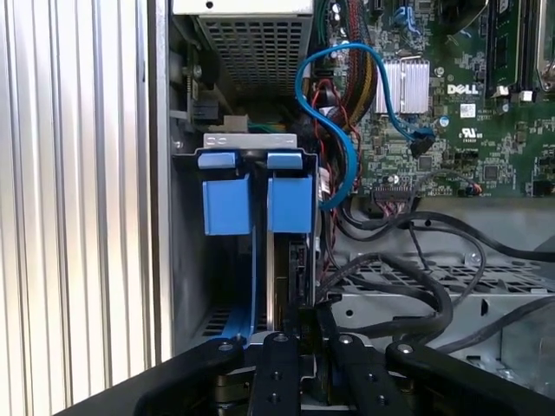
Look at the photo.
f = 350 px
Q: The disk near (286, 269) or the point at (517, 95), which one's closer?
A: the disk near (286, 269)
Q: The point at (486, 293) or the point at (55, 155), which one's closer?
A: the point at (486, 293)
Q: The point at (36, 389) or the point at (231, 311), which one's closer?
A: the point at (231, 311)
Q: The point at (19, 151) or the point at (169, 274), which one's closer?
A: the point at (169, 274)
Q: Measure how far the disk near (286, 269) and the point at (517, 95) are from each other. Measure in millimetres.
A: about 248 millimeters
